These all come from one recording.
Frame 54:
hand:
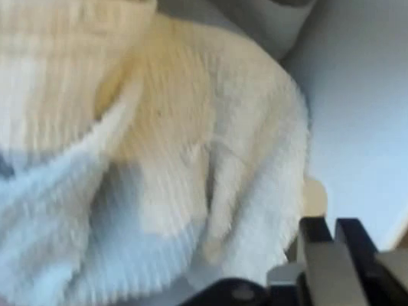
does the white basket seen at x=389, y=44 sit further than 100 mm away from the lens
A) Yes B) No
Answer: A)
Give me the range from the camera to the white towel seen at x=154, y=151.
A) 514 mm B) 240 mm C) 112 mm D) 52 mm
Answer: B)
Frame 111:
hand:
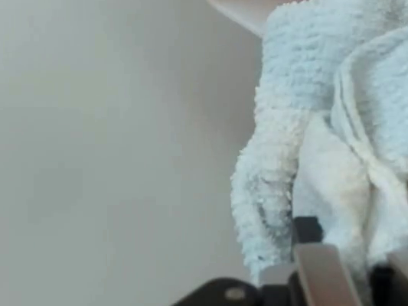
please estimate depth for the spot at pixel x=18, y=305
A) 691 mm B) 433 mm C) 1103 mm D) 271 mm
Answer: B)
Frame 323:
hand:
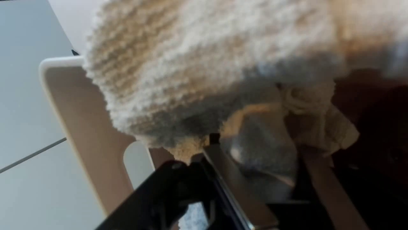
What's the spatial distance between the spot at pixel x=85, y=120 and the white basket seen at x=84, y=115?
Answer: 5 mm
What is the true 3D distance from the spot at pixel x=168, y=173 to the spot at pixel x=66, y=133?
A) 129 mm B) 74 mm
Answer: A)
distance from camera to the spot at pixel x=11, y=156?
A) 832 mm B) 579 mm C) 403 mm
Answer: B)
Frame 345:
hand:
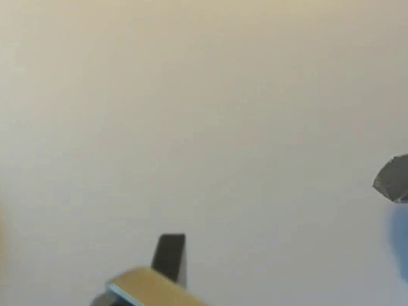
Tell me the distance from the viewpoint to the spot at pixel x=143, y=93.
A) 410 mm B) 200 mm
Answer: A)
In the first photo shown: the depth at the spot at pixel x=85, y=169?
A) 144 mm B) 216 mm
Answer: B)
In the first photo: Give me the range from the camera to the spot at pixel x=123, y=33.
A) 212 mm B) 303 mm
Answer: A)
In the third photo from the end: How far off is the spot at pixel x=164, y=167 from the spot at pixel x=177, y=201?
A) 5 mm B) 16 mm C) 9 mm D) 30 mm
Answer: D)
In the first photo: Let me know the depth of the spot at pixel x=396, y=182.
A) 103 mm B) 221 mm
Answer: B)
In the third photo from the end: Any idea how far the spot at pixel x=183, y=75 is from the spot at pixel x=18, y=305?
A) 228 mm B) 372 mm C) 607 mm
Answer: A)
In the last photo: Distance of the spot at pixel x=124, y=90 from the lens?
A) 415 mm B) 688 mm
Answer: A)
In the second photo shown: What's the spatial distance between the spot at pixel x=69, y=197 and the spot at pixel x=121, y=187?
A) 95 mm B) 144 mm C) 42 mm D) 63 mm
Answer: C)
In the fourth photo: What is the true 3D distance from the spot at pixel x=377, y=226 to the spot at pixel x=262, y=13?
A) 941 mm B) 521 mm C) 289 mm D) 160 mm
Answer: D)
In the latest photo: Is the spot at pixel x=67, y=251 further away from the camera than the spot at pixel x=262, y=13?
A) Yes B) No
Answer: A)
